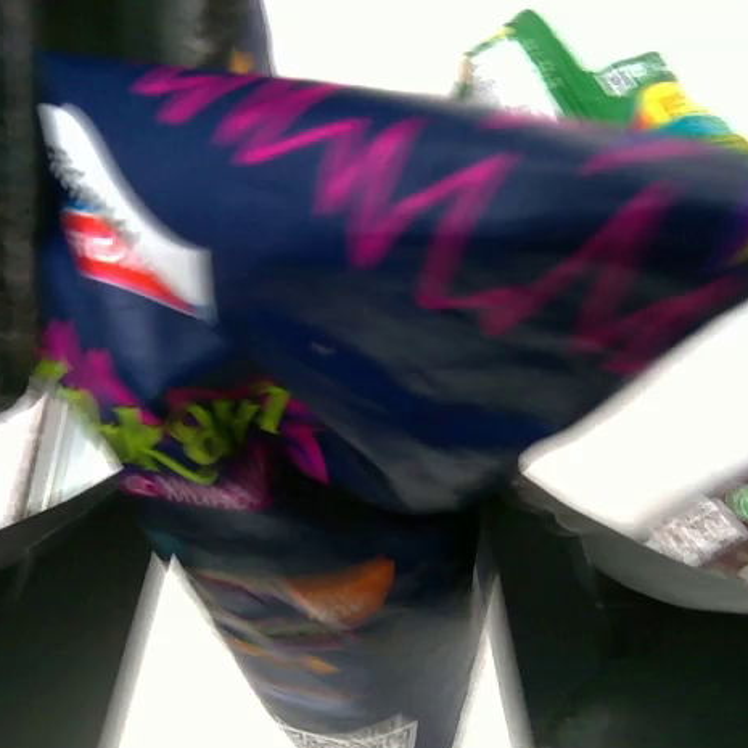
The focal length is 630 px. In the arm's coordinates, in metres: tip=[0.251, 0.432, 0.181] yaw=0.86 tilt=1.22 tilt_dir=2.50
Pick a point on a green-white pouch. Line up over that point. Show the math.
Green-white pouch: at (560, 57)
Where the gripper would land: (324, 465)
Offset right in the picture ~ 0.087 m
Offset up in the picture ~ 0.213 m
Picture right, in the arm's axes = (cos(yaw), sin(yaw)) = (cos(0.86), sin(0.86)) = (0.652, 0.758)
Picture up, in the arm's axes = (-sin(yaw), cos(yaw)) = (-0.758, 0.652)
Move = offset right * picture right + offset up * picture up = 0.087 * (0.652, 0.758) + 0.213 * (-0.758, 0.652) = (-0.105, 0.205) m
Target = tip + move = (0.251, 0.432) + (-0.105, 0.205) = (0.146, 0.637) m
Distance to move = sqrt((-0.105)**2 + 0.205**2) = 0.230 m
Lined up to begin with (within 0.02 m)? 0.230 >= 0.02, so no
